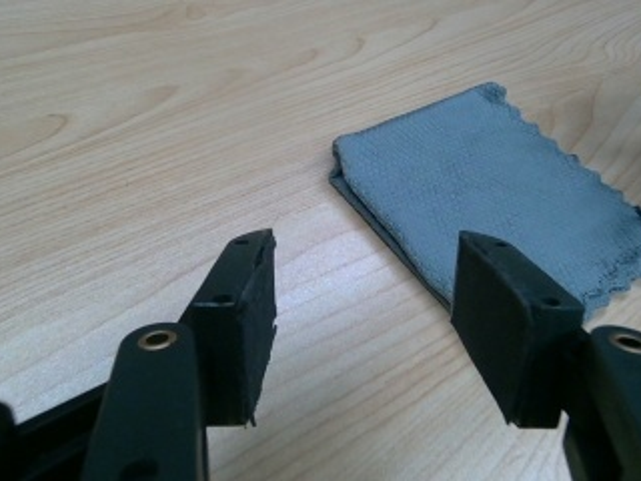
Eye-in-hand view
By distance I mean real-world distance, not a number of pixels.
(1) Could you work out the distance between point [569, 177] and point [421, 249]?
Solution: About 10.2 centimetres
(2) depth from camera for point [535, 335]
Solution: About 7.0 centimetres
(3) How far from the camera would you say point [123, 107] is?
Solution: About 19.7 centimetres
(4) Identify whichever of point [557, 141] and point [421, 249] lies farther from the camera.
Solution: Point [557, 141]
(5) How far back from the lens is point [57, 247]?
Solution: About 15.3 centimetres
(6) What's the distance to point [569, 177] from the camera position?
Solution: About 21.5 centimetres
(7) How far off is point [11, 437] from whoever took this picture?
Solution: About 5.5 centimetres
